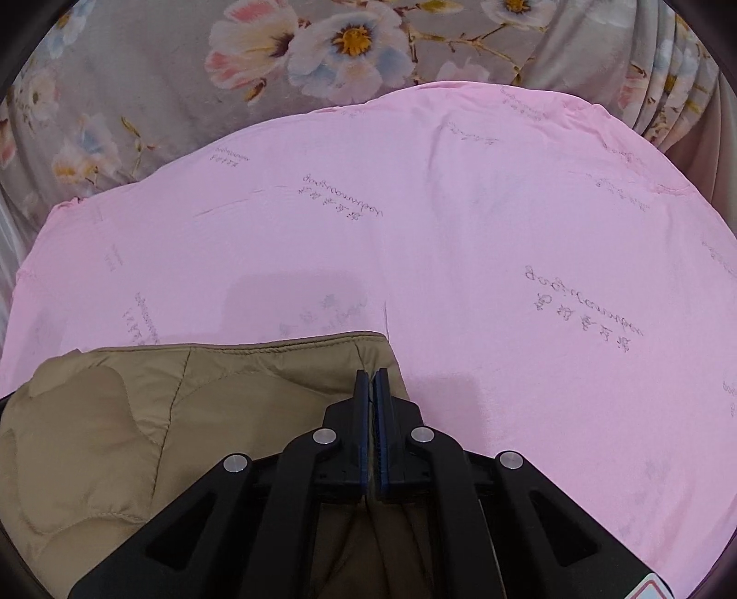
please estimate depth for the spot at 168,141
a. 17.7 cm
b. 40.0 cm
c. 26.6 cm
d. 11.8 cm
b.
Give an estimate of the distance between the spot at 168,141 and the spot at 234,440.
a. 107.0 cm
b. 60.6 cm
b.
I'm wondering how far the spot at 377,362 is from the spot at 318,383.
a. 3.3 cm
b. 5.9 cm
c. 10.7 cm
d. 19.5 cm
a.
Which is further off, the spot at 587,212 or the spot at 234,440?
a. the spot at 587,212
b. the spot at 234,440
a.
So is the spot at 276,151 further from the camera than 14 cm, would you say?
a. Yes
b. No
a.
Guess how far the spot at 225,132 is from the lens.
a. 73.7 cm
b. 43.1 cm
b.
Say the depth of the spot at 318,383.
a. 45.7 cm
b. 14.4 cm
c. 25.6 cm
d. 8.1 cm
b.
